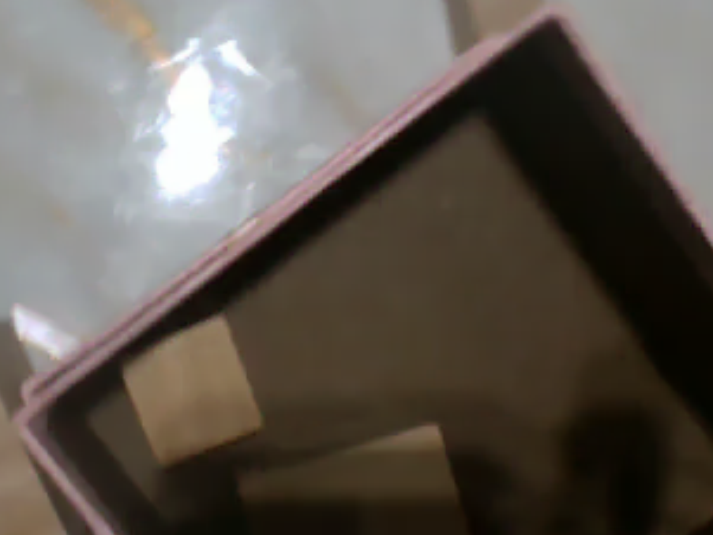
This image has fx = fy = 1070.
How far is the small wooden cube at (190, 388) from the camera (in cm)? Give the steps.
True size ≈ 3.0 cm
Edge pixels: (170, 340), (215, 449)
Size in the image = sqrt((215 - 170)^2 + (449 - 340)^2) = 118 px
Depth = focal length * true size / size in the image = 1070 * 3.0 / 118 = 27.2 cm
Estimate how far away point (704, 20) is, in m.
0.30
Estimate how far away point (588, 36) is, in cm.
30.2
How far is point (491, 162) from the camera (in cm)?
29.6
